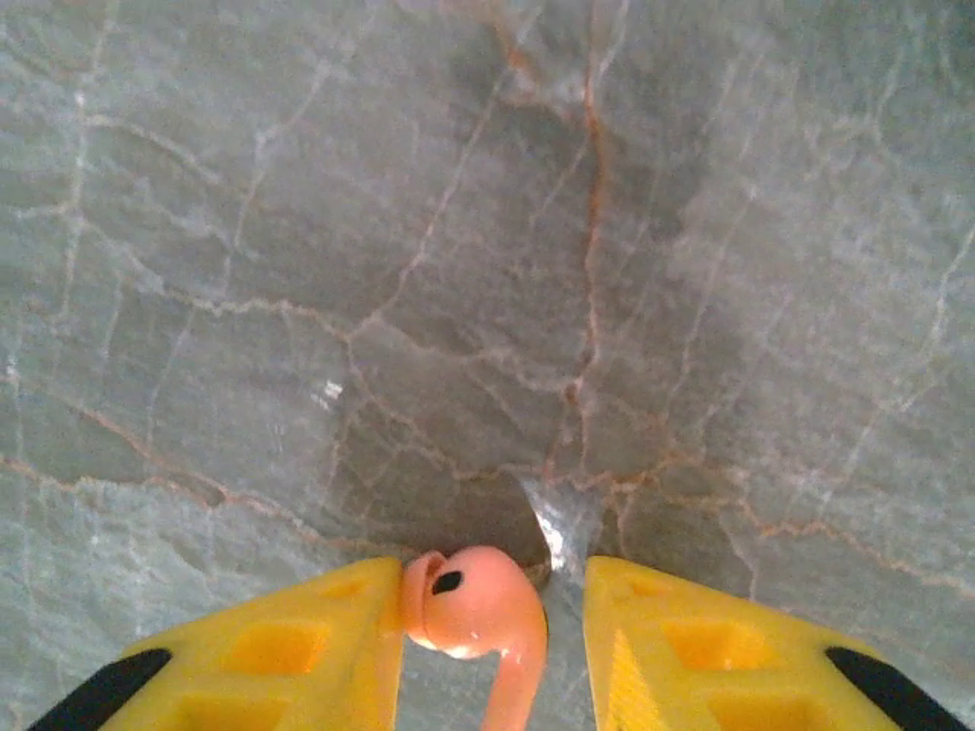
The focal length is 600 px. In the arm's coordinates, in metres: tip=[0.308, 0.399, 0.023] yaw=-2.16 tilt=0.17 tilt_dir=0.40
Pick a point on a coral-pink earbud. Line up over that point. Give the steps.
Coral-pink earbud: at (473, 605)
Where the gripper would land: (496, 584)
Offset right in the image ≈ -0.002 m
Offset up in the image ≈ 0.003 m
Image right, in the arm's axes = (cos(yaw), sin(yaw)) = (cos(-2.16), sin(-2.16)) = (-0.556, -0.831)
Image up, in the arm's axes = (-sin(yaw), cos(yaw)) = (0.831, -0.556)
Move = offset right × image right + offset up × image up = -0.002 × (-0.556, -0.831) + 0.003 × (0.831, -0.556) = (0.004, 0.000) m
New position = tip + move = (0.308, 0.399) + (0.004, 0.000) = (0.312, 0.399) m
Distance to move = √(0.004² + 0.000²) = 0.004 m
Already lined up (within 0.02 m)? 0.004 < 0.02, so yes
